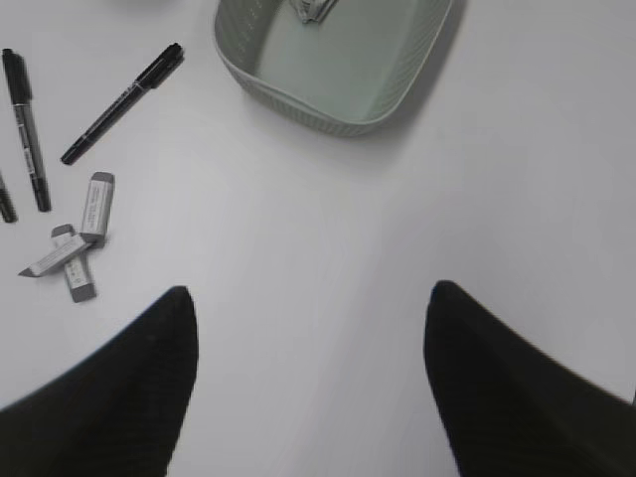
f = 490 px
Q1. Is the eraser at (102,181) closest to the left or right edge of the photo?
A1. left

Q2. Which side edge of the image, left or right, would the eraser reach if pushed sideways along the longest route out?
A2. right

